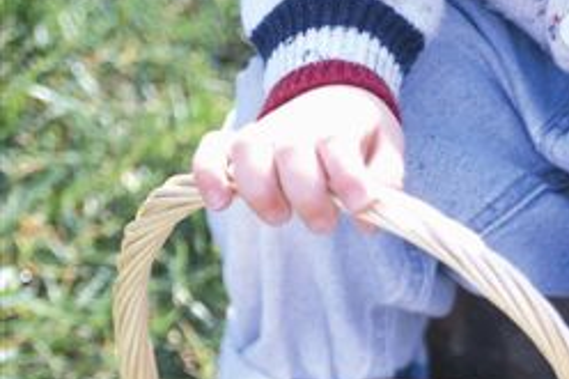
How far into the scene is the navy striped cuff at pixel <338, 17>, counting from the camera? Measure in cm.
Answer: 92.1
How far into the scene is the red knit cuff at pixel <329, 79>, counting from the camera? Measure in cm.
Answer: 90.1
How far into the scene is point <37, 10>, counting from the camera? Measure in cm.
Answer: 129.6
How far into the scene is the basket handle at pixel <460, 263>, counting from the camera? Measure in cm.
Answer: 83.0
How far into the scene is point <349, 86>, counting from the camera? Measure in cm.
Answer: 90.2
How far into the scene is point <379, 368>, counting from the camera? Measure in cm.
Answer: 108.3
